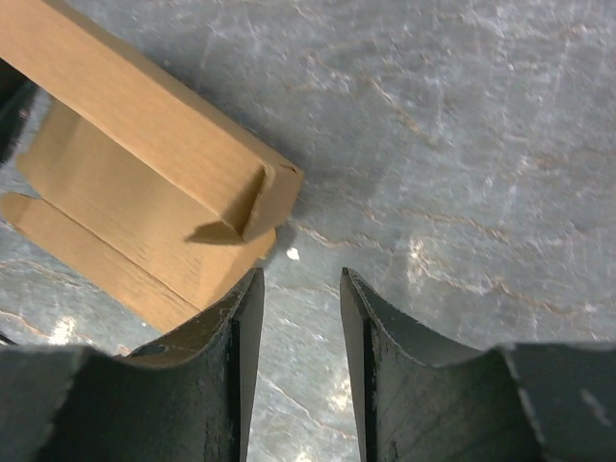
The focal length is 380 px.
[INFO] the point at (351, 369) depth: 12.1 centimeters
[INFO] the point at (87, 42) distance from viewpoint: 12.7 centimeters
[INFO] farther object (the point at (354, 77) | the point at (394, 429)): the point at (354, 77)
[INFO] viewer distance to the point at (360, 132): 20.4 centimeters
